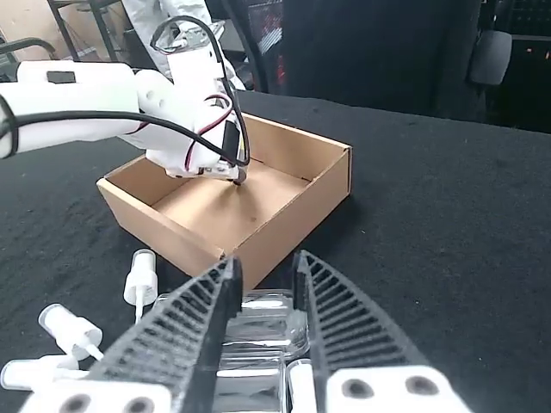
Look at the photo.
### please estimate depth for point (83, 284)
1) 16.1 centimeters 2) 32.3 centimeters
2) 32.3 centimeters

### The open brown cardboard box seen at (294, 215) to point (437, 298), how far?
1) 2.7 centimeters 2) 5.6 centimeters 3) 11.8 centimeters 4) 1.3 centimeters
3) 11.8 centimeters

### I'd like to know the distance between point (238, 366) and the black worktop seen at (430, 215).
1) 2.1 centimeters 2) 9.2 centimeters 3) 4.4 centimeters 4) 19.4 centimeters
4) 19.4 centimeters

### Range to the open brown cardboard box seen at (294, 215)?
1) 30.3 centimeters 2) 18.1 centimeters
1) 30.3 centimeters

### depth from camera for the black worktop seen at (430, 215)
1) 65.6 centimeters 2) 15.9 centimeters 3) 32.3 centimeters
3) 32.3 centimeters

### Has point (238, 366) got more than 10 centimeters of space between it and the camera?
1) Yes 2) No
1) Yes

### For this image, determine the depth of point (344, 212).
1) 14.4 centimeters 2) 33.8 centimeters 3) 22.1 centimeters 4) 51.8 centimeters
2) 33.8 centimeters

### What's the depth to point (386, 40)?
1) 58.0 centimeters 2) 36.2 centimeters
1) 58.0 centimeters

